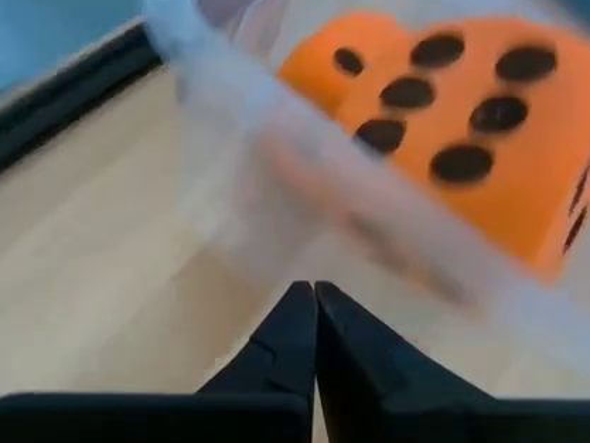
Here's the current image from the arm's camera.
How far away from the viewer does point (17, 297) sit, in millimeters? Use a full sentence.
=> Point (17, 297) is at a depth of 209 millimeters.
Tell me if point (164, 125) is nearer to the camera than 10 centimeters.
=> No.
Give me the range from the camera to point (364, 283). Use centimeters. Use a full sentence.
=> From the lens, point (364, 283) is about 28.6 centimeters away.
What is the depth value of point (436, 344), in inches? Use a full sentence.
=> Point (436, 344) is at a depth of 11.4 inches.
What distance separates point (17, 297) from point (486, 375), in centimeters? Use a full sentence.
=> As the crow flies, point (17, 297) to point (486, 375) is 27.4 centimeters.
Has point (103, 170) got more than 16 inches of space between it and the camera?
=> No.
